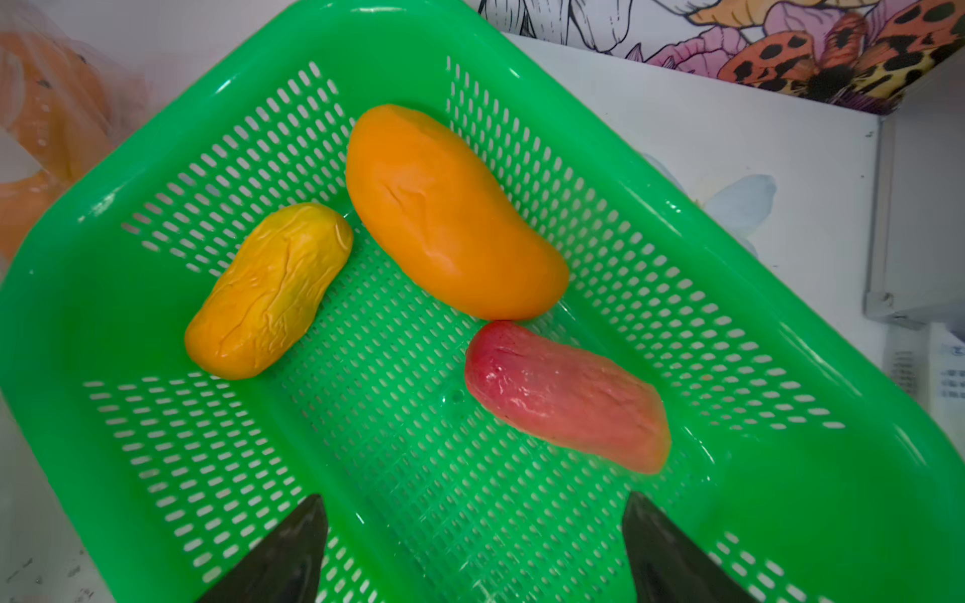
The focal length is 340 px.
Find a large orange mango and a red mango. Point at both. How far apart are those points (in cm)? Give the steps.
Large orange mango: at (448, 214), depth ~ 18.0 cm
Red mango: at (567, 397), depth ~ 17.3 cm
Gap across the image ~ 10.8 cm
Depth gap = 18.0 - 17.3 = 0.7 cm
Total distance = sqrt(gap across the image**2 + depth gap**2) = sqrt(10.8**2 + 0.7**2) = 10.8 cm
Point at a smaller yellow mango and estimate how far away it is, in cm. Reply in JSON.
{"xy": [268, 290], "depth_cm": 19.9}
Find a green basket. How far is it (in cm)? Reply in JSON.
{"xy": [814, 502], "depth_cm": 15.2}
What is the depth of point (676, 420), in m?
0.212
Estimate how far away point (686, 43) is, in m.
0.242
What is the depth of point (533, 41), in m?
0.268
